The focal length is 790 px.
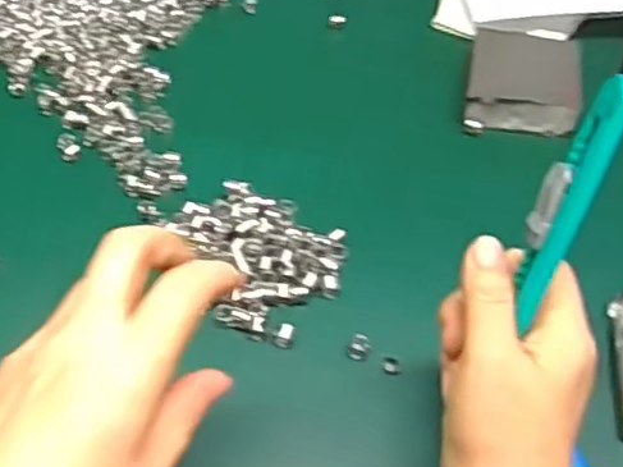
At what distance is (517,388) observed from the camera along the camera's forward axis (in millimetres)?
319

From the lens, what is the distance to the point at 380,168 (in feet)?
1.695

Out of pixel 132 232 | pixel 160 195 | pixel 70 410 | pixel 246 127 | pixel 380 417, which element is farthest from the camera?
pixel 246 127

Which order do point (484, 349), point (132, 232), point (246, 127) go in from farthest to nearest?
point (246, 127), point (484, 349), point (132, 232)

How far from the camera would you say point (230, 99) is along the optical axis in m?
0.555

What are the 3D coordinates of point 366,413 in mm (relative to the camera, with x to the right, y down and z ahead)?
(26, 89, 418)

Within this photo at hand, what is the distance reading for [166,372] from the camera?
0.873 ft

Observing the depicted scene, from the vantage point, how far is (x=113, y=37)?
0.572 m

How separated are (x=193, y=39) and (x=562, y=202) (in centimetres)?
35.6

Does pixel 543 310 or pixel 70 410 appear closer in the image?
pixel 70 410

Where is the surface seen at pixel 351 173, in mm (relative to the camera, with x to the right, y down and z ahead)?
(24, -39, 515)

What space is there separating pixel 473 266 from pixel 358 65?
0.284 meters

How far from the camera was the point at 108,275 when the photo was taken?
276 mm

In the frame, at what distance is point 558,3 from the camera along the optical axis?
23.55 inches

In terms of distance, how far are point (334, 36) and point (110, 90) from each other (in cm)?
18.4

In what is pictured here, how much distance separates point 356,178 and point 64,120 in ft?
0.659

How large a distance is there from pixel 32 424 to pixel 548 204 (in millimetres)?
208

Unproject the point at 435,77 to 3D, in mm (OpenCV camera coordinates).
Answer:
(88, -113, 575)

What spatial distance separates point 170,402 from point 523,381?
0.133 meters

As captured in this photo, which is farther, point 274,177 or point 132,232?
point 274,177

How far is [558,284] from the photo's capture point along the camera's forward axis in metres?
0.351

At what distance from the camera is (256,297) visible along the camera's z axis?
0.435m
